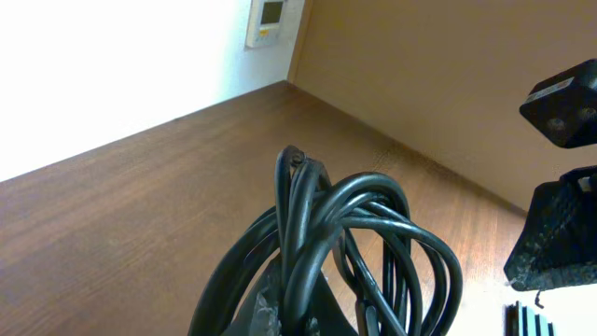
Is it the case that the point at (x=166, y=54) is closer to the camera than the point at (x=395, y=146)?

Yes.

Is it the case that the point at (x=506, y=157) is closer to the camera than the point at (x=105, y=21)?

No.

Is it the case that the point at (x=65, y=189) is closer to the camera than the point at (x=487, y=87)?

Yes.

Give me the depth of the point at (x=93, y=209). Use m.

0.455 m or so.

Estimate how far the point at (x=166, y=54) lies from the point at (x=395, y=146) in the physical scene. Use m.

I'd say 0.612 m.

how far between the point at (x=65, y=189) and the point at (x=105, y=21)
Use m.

Looks like 0.267 m.

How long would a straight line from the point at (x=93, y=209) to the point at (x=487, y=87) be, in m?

That's roughly 0.841 m.

